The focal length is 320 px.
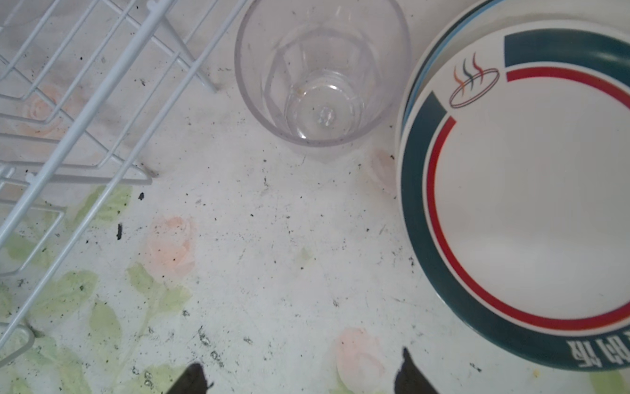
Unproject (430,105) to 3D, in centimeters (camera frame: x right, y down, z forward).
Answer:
(6.8, -5.0, 19.2)

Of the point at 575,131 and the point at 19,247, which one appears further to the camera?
the point at 19,247

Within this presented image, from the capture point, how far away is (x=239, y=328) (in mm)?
230

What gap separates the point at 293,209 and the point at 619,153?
0.200 metres

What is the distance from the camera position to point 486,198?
198mm

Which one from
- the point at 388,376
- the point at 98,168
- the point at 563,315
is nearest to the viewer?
the point at 563,315

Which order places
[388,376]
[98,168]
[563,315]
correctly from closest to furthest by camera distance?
[563,315], [388,376], [98,168]

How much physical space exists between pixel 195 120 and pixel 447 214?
192mm

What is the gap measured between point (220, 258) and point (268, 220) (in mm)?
45

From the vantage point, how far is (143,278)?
0.236 meters

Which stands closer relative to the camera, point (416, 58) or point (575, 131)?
point (575, 131)

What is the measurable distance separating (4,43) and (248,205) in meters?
0.250

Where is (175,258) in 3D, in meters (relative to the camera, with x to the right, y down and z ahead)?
(-0.106, 0.044, 0.236)

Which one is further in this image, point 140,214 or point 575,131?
point 140,214

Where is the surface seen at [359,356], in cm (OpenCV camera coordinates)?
(3.1, 10.6, 22.5)

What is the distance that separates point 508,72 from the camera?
7.80 inches

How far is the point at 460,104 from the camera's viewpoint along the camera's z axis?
197mm

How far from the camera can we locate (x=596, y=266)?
186mm

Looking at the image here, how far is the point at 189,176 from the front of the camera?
24.0cm

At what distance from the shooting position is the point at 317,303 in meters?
0.229

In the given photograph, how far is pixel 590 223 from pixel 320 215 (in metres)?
0.161

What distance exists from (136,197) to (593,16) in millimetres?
321

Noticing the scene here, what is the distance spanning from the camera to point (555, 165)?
0.198 metres
